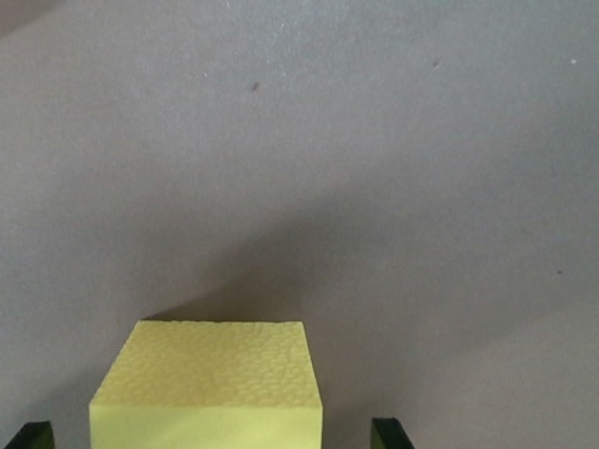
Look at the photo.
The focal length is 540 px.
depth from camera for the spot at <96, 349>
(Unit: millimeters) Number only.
189
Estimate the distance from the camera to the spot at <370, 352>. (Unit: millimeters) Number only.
198
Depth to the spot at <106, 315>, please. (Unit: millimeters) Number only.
187
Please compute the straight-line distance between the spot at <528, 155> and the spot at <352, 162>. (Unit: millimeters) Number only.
60
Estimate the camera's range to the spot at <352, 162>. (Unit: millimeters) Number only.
184
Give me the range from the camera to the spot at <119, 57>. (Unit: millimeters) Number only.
171
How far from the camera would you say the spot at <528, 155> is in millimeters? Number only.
189
